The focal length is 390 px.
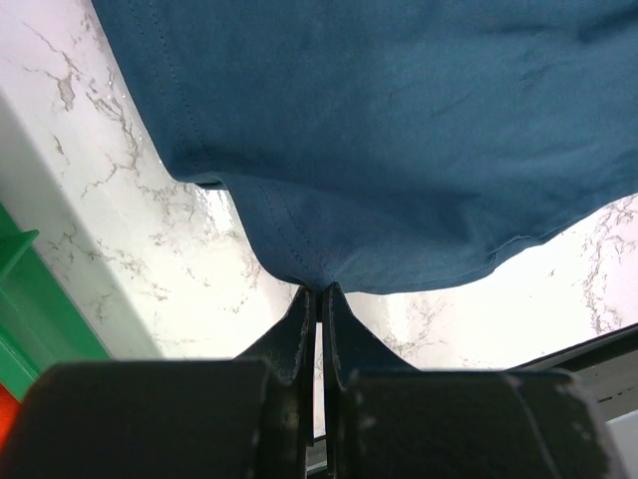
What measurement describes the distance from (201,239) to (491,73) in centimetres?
15.6

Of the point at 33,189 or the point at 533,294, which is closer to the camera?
the point at 33,189

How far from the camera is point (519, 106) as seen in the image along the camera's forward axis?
18.9 cm

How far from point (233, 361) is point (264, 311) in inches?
7.56

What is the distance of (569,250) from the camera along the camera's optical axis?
0.26 m

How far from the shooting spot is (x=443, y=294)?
0.25 meters

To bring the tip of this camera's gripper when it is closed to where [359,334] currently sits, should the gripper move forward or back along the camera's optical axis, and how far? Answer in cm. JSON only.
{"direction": "back", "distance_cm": 5.6}

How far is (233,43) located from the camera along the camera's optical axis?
14.6cm

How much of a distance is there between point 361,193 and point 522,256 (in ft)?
0.43

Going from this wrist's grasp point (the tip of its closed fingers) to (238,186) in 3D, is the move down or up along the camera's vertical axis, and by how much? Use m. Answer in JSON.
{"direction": "up", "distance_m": 0.041}

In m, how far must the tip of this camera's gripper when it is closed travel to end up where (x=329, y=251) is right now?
0.02

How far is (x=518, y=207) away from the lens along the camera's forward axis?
22.2 centimetres

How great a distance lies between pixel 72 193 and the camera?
0.530ft

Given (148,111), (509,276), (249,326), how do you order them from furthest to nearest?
(509,276) → (249,326) → (148,111)

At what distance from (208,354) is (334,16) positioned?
18.7 centimetres

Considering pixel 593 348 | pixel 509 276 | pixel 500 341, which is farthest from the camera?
pixel 593 348

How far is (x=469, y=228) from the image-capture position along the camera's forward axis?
214mm

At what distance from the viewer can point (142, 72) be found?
14.3cm

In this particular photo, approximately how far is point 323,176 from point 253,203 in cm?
4.0

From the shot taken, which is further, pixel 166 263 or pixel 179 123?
pixel 166 263

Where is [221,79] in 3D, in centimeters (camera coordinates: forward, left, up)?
(15.3, 4.0, 6.3)

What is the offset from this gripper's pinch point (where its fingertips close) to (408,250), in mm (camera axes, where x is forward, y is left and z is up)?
(52, -45, 13)

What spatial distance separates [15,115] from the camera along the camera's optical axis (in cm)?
14.2

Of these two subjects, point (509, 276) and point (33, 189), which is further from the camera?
point (509, 276)

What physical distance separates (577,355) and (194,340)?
326mm

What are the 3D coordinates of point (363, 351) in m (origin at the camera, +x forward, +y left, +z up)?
(0.083, -0.008, -0.024)

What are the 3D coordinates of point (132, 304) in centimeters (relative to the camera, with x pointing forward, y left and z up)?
(19.8, 9.8, -3.3)
